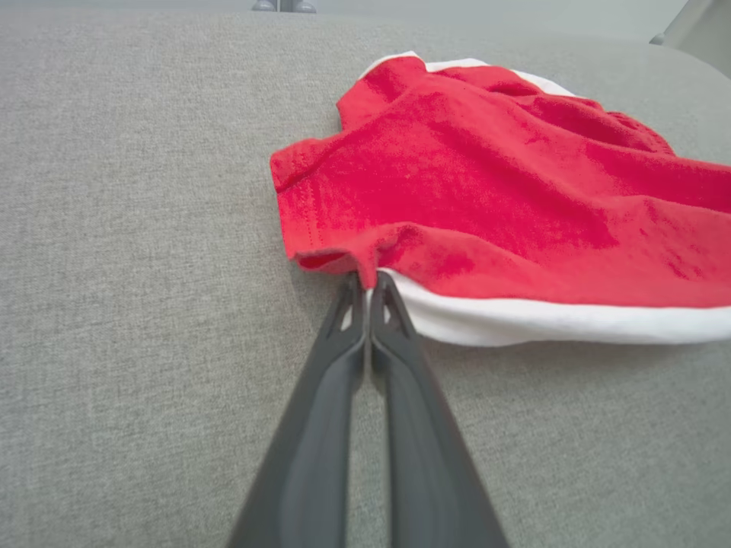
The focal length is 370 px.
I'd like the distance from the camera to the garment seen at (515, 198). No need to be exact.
Approximately 19 centimeters.
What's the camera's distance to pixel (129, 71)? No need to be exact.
Roughly 23 centimeters.
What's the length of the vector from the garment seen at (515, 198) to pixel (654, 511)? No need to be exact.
Roughly 17 centimeters in a straight line.
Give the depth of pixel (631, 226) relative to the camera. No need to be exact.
I'd say 19 centimeters.
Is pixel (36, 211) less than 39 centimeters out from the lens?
yes
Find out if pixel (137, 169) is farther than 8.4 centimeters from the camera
yes
